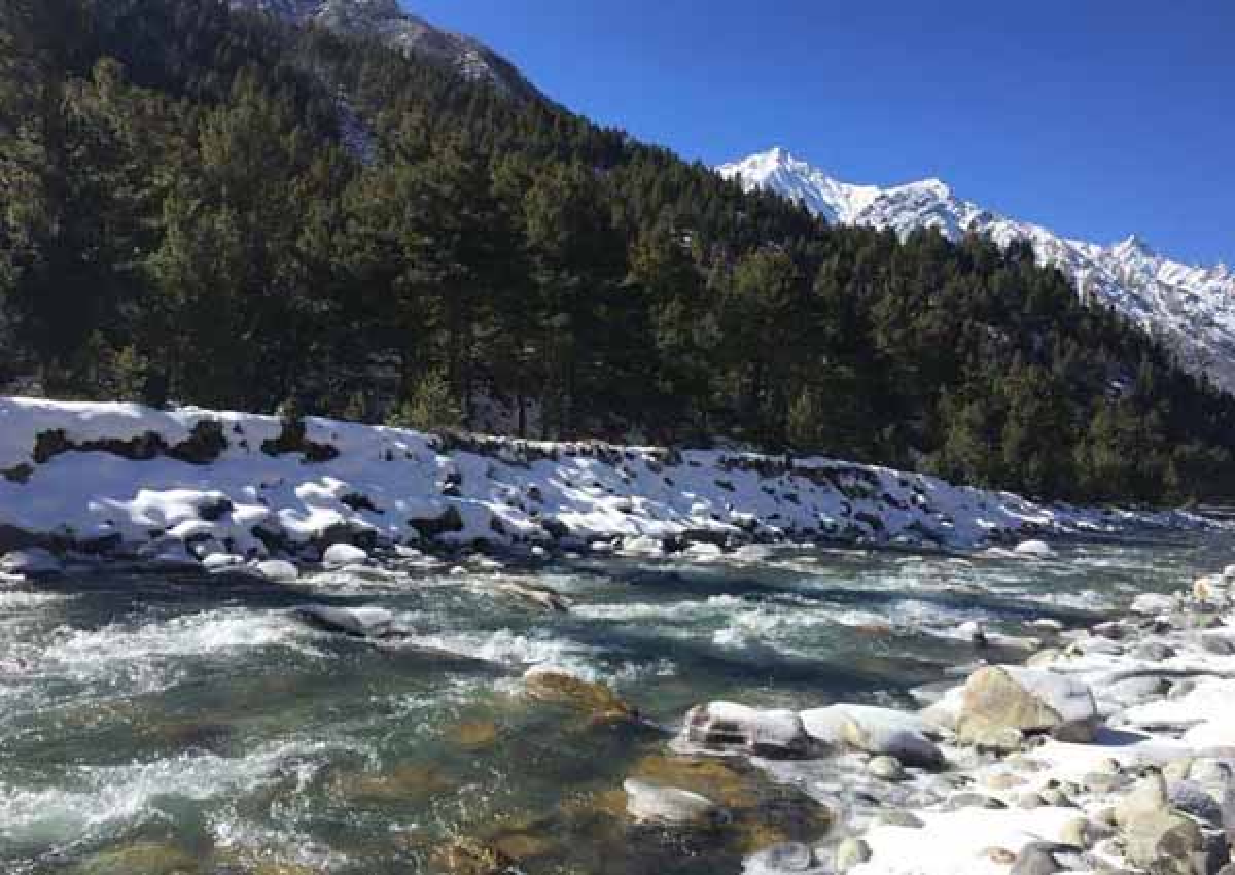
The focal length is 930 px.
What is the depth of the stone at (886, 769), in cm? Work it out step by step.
Opposite edges: (866, 764), (905, 772)
Real span: about 37.7 cm
Span in the image = sqrt((905 - 866)^2 + (772 - 764)^2) = 40 px
Distance from the camera = focal length * real span / span in the image = 930 * 37.7 / 40 = 876.5 cm
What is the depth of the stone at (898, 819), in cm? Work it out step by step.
Opposite edges: (878, 818), (922, 821)
Real span: about 36.1 cm
Span in the image = sqrt((922 - 878)^2 + (821 - 818)^2) = 44 px
Distance from the camera = focal length * real span / span in the image = 930 * 36.1 / 44 = 763.0 cm
